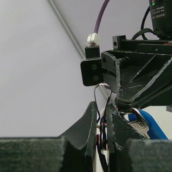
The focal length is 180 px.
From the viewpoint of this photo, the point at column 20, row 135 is 718 mm away.
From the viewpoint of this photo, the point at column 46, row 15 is 865 mm away.
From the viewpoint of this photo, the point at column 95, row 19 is 814 mm away.
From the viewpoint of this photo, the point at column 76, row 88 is 931 mm away.
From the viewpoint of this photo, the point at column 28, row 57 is 780 mm away.
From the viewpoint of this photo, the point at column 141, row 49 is 206 mm away.
